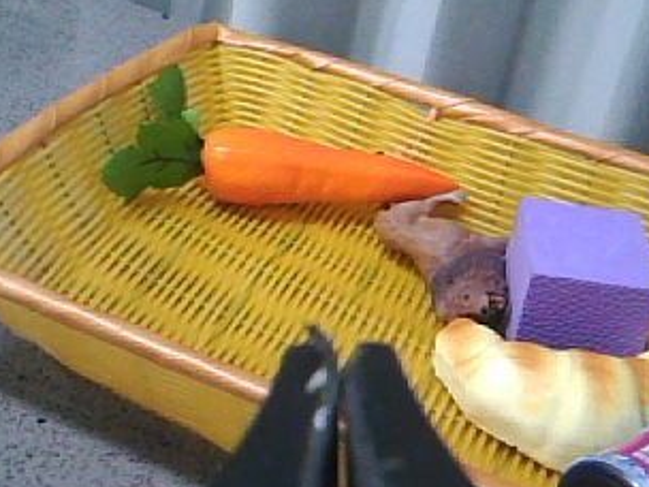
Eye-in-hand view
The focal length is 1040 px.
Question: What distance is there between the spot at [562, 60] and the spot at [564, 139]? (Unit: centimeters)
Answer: It's about 20 cm.

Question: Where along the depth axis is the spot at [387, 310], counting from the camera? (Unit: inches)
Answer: Roughly 20 in.

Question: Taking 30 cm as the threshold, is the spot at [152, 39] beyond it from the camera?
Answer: Yes

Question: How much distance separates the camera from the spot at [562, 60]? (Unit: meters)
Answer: Approximately 0.75 m.

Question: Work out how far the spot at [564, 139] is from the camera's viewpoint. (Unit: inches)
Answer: The depth is 22 in.

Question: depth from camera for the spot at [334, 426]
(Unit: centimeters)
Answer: 9 cm from the camera.

